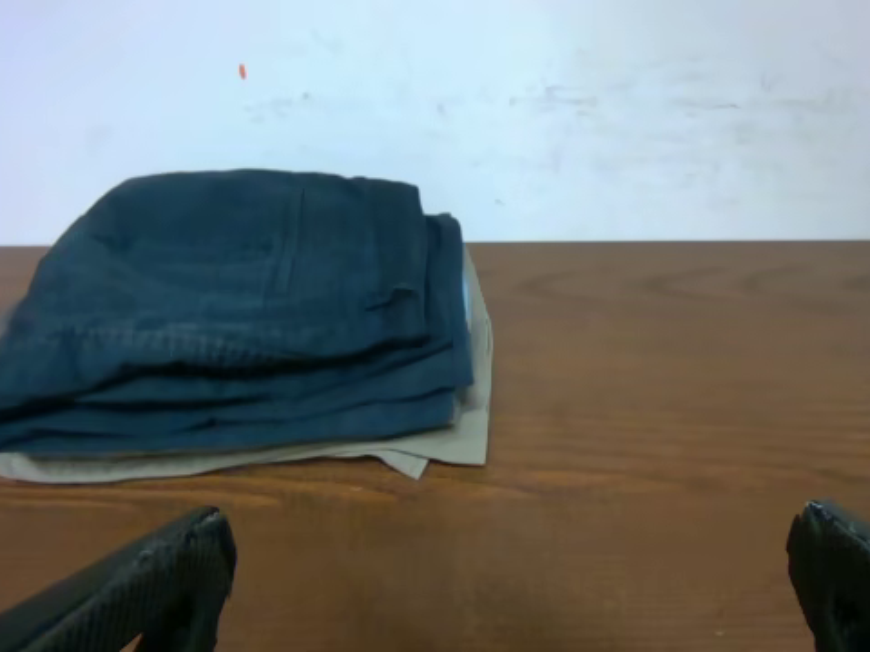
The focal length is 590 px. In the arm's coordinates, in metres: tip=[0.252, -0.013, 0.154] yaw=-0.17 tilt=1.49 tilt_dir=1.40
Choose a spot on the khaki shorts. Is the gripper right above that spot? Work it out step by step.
Khaki shorts: at (240, 459)
Going straight down, the gripper lands: below the image
Gap right in the image ~ -0.145 m
Gap up in the image ~ 0.177 m
Image right, in the arm's axes = (cos(yaw), sin(yaw)) = (cos(-0.17), sin(-0.17)) = (0.986, -0.169)
Image up, in the arm's axes = (-sin(yaw), cos(yaw)) = (0.169, 0.986)
Move = gap right * image right + gap up * image up = -0.145 * (0.986, -0.169) + 0.177 * (0.169, 0.986) = (-0.113, 0.199) m
New position = tip + move = (0.252, -0.013) + (-0.113, 0.199) = (0.139, 0.186) m
Length of the move = sqrt((-0.113)**2 + 0.199**2) = 0.229 m
Lined up (within 0.02 m)? 0.229 >= 0.02, so no
